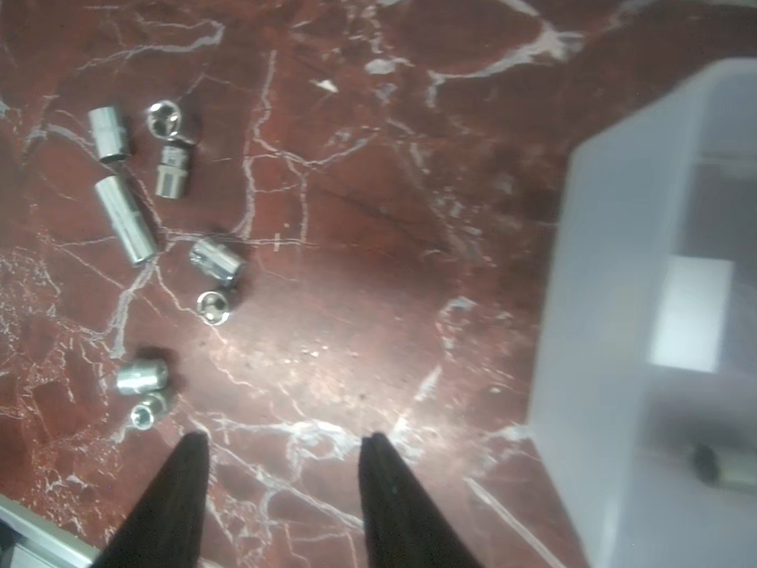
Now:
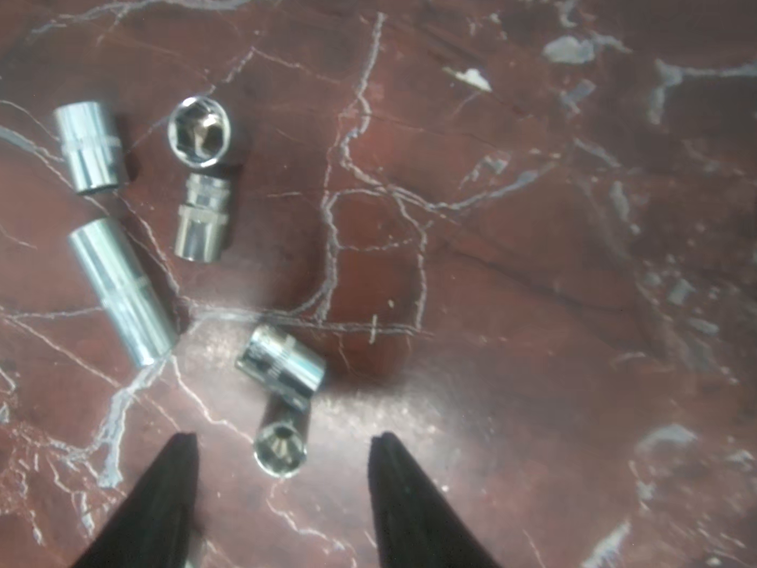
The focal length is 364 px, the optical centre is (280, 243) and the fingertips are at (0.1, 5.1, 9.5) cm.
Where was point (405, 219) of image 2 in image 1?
[292, 171]
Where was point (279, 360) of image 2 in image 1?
[213, 255]
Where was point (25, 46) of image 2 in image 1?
[73, 77]
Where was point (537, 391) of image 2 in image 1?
[377, 278]
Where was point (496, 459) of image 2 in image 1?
[355, 326]
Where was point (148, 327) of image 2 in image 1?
[137, 240]
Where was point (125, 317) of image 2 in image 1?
[124, 234]
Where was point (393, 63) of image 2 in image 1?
[282, 78]
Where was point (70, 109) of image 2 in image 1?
[97, 111]
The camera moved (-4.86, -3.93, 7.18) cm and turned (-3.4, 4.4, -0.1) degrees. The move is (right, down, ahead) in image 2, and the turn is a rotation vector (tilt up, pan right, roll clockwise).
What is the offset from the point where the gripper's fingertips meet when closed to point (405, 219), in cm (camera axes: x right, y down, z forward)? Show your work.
Match in image 1: (292, 171)
Lens distortion: small
With the camera's turn undone = (292, 171) rotated by (3.4, -4.4, 0.1) degrees = (264, 148)
Disparity in x = 264 − 405 = -141 px
Pixels from centre = 264 − 280 = -16 px
Depth = (focal length × move right − pixels from centre × move ahead) ÷ disparity = (364 × (-4.86) − (-16) × 7.18) ÷ (-141) = (-1769.04 − (-114.88)) ÷ (-141) = -1654.16 ÷ (-141) = 11.7 cm
Right of the camera = (x − centre x) × depth ÷ focal length = (405 − 280) × 11.7 ÷ 364 = 4.0 cm
Down from the camera = (y − centre y) × depth ÷ focal length = (219 − 243) × 11.7 ÷ 364 = -0.8 cm
Offset = (right, down, depth) − fingertips = (4.0, -0.8, 11.7) − (0.1, 5.1, 9.5) = (3.9, -5.9, 2.2) cm
Between the fingers? no
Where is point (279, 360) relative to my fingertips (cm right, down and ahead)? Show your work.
Match in image 1: (213, 255)
Lens distortion: small
With the camera's turn undone = (213, 255) rotated by (3.4, -4.4, 0.1) degrees = (184, 233)
Disparity in y = 233 − 360 = -127 px
Pixels from centre = 233 − 243 = -10 px
Depth = (focal length × move down − pixels from centre × move ahead) ÷ disparity = (364 × (-3.93) − (-10) × 7.18) ÷ (-127) = (-1430.52 − (-71.8)) ÷ (-127) = -1358.72 ÷ (-127) = 10.7 cm
Right of the camera ≈ 0.0 cm
Down from the camera ≈ 3.2 cm
Offset = (right, down, depth) − fingertips = (0.0, 3.2, 10.7) − (0.1, 5.1, 9.5) = (-0.1, -1.9, 1.2) cm
Between the fingers? no
